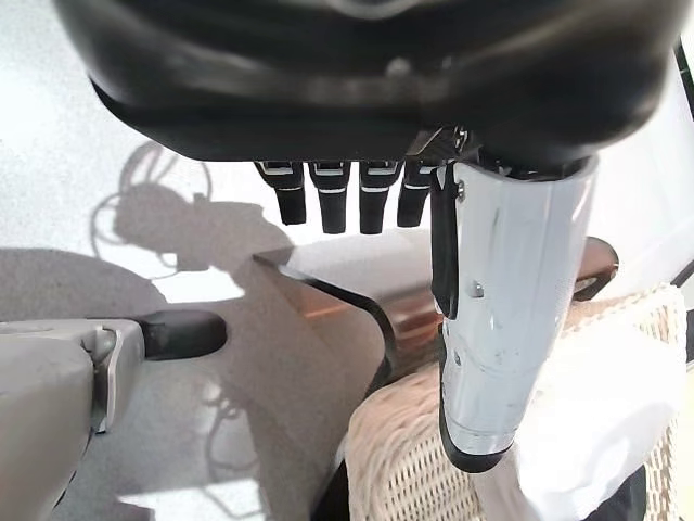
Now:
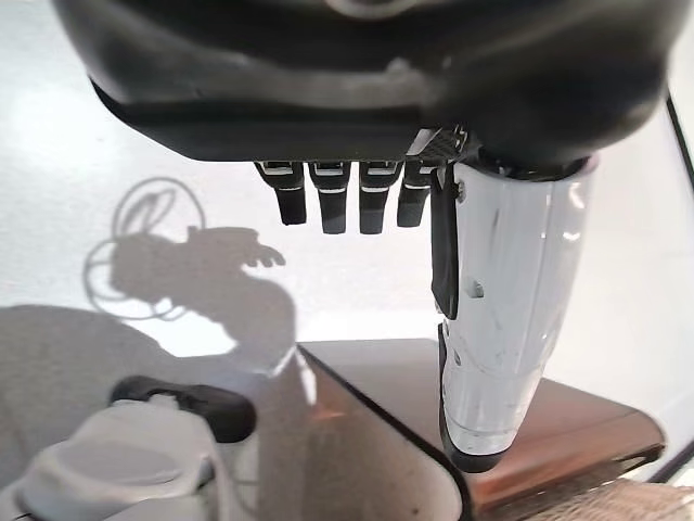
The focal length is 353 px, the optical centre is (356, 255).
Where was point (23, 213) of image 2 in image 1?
out of view
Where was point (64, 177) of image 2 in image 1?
out of view
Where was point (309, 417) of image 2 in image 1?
[282, 321]
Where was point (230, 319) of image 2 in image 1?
[175, 241]
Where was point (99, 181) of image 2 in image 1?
out of view
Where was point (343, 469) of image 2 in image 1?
[326, 361]
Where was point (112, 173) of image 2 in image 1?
out of view
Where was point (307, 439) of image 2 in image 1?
[285, 341]
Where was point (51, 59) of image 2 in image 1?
out of view
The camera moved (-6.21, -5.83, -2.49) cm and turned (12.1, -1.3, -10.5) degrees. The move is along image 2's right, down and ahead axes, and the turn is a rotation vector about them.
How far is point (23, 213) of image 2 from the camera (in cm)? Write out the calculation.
Match in image 1: out of view, so can't triangulate
Estimated depth ≈ 48.2 cm
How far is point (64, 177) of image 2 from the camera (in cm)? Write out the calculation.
Match in image 1: out of view, so can't triangulate
Estimated depth ≈ 50.4 cm
